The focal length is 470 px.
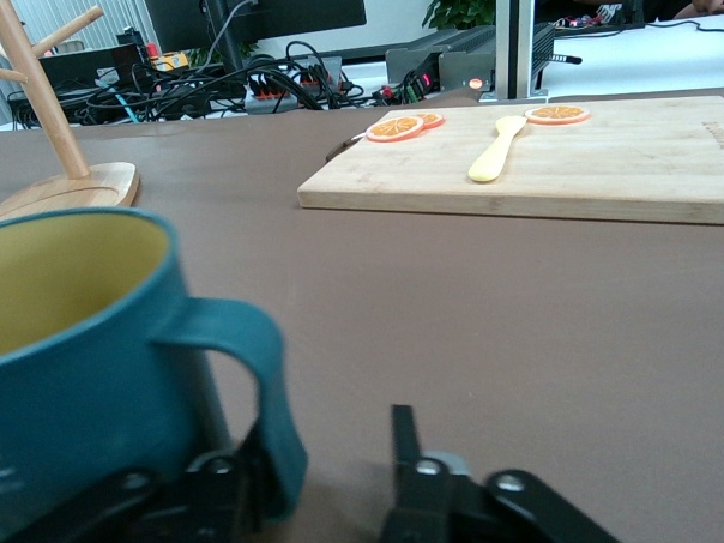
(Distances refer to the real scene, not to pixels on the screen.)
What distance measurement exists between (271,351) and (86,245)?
7.4 cm

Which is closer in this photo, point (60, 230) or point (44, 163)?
point (60, 230)

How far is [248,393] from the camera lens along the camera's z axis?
0.208 m

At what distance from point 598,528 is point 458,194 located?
253 millimetres

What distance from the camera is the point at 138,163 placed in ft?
1.885

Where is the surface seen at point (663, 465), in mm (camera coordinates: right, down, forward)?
(100, 64, 152)

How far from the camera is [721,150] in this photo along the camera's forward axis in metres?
0.324

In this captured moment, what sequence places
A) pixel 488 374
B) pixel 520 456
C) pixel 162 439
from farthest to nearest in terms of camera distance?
pixel 488 374, pixel 520 456, pixel 162 439

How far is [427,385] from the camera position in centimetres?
19.7

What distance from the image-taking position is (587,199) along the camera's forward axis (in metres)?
0.293

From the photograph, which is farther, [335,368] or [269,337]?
[335,368]

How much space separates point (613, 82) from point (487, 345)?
0.556 m

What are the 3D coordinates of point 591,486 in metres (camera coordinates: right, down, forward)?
(0.075, 0.070, 0.150)

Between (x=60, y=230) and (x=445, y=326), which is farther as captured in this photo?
(x=445, y=326)

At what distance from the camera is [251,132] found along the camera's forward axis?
62.6 centimetres

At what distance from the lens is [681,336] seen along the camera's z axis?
200mm

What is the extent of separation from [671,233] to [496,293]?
120 mm

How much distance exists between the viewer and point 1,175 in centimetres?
62.5

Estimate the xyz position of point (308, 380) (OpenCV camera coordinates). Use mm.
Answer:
(-24, 49, 210)

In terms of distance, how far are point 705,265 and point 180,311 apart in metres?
0.258

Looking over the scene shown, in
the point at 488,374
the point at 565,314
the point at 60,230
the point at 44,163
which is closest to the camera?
the point at 60,230

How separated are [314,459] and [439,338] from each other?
0.270ft

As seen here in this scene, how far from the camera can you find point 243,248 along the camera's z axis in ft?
1.087
